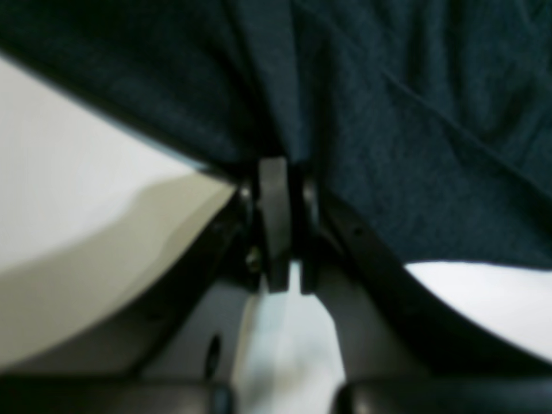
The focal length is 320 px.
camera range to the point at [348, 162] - 0.12 metres
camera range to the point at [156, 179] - 0.12 metres
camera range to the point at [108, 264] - 0.11 metres
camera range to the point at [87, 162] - 0.11 metres
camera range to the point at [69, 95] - 0.12 metres
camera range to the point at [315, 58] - 0.13 metres
